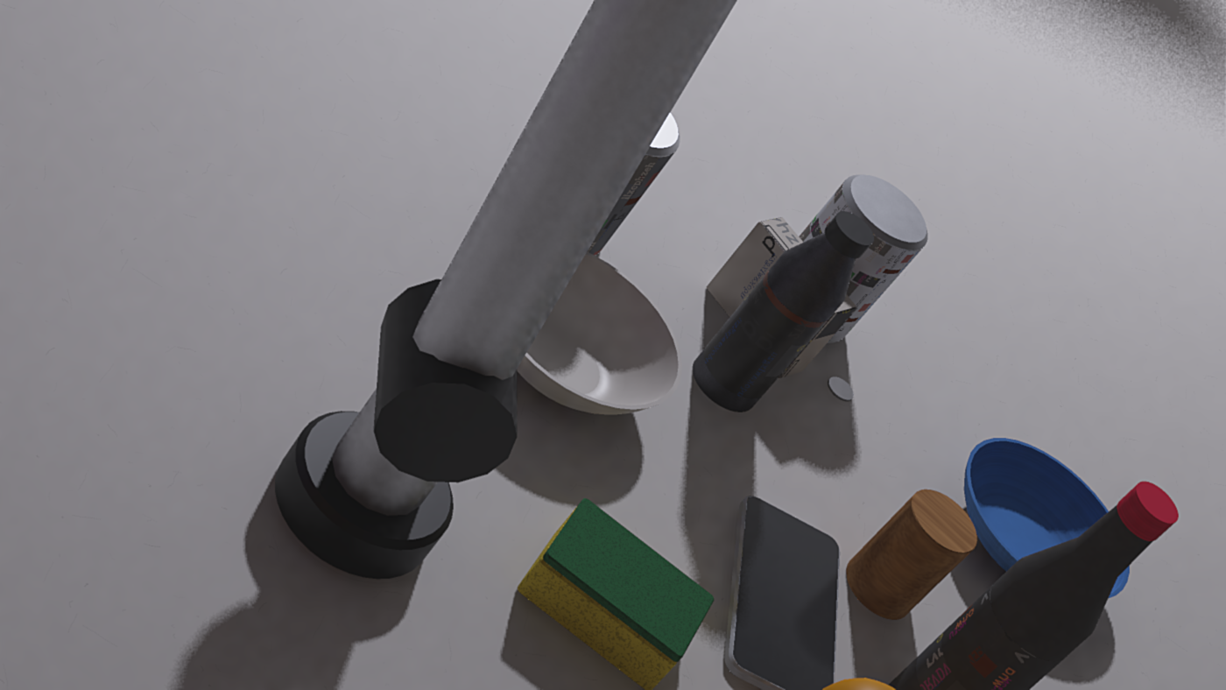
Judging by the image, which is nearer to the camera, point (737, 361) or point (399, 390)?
point (399, 390)

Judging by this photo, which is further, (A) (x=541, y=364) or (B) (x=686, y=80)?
(A) (x=541, y=364)

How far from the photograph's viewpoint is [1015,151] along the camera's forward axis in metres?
1.969

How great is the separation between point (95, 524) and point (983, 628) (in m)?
0.519

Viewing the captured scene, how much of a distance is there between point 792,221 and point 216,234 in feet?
1.749

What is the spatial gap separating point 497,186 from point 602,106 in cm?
8.5

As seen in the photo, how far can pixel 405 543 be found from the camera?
116.3cm

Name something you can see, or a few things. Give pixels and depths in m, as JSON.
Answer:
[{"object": "bottle", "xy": [781, 315], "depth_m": 1.409}, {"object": "bowl", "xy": [1026, 502], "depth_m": 1.568}]

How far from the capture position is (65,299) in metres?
1.200

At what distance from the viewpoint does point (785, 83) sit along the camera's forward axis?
1.822 meters

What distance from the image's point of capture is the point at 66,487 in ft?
3.639

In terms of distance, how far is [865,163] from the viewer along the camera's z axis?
5.913ft

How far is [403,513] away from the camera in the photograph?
1174 millimetres

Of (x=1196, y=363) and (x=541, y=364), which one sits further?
(x=1196, y=363)

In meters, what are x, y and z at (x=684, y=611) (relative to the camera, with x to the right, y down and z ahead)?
(0.041, 0.155, 1.240)

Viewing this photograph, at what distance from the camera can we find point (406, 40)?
61.38 inches

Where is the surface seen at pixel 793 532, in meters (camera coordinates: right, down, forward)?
(0.118, 0.122, 1.394)

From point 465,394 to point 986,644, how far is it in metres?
0.376
